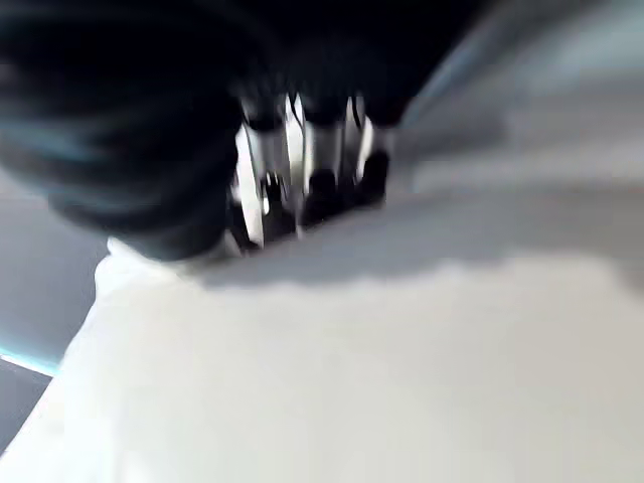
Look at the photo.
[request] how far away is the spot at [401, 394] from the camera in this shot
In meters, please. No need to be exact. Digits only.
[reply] 0.08
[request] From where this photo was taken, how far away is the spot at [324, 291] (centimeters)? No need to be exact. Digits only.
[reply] 10
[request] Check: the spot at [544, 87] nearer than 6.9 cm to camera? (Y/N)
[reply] N
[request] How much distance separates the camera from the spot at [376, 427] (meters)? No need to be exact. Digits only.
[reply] 0.08
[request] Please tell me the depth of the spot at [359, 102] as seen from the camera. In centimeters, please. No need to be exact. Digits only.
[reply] 8
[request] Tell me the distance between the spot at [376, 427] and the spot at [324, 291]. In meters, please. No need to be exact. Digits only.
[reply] 0.04
